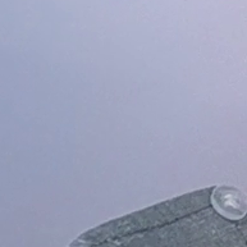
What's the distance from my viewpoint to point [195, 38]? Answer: Approx. 53.6 cm.
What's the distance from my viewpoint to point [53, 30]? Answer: Approx. 57.2 cm.
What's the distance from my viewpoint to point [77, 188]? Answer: Approx. 65.6 cm.
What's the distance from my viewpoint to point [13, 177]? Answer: Approx. 67.7 cm.
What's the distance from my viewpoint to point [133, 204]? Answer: Approx. 64.5 cm.
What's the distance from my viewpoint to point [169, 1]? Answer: Approx. 52.5 cm.
